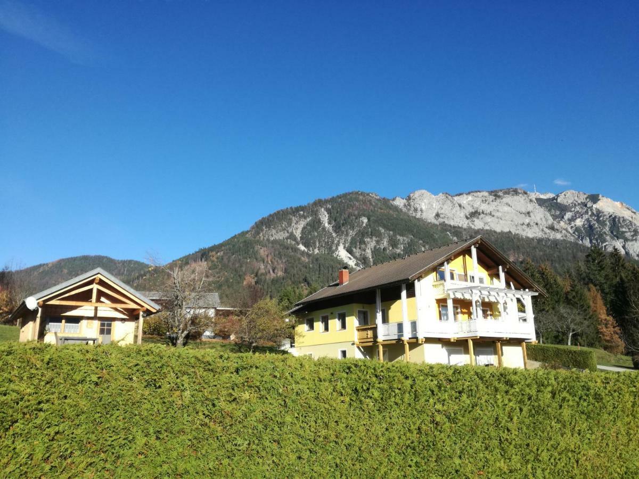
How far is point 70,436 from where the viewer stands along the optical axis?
246 inches

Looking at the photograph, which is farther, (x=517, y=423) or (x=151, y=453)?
(x=517, y=423)

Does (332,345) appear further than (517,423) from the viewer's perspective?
Yes

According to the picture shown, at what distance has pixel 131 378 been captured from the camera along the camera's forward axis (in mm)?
6883

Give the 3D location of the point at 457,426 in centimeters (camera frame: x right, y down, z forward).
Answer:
(288, 389, 929)

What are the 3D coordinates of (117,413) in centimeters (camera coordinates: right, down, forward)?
(-300, 259, 663)

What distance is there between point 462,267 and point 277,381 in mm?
26811

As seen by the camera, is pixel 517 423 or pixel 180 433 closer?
pixel 180 433

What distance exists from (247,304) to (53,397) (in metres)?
65.2

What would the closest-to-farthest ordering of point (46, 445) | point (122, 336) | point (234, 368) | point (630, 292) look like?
point (46, 445)
point (234, 368)
point (122, 336)
point (630, 292)

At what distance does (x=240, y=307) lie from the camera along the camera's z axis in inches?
2395

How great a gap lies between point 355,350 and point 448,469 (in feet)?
74.5

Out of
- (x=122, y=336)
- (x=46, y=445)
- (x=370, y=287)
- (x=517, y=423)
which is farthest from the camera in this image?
(x=370, y=287)

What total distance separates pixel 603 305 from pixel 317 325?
5748 centimetres

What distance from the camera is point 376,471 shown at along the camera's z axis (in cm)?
826

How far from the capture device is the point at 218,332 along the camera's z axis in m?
44.7

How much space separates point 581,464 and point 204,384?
9.71 meters

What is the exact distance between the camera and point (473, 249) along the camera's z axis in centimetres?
3155

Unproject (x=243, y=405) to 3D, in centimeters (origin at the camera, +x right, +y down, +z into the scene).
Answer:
(-129, 281, 753)

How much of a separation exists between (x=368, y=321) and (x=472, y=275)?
329 inches

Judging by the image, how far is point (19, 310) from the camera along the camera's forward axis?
1969 cm

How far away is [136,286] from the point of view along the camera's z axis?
78625mm

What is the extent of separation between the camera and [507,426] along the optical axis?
10023 millimetres
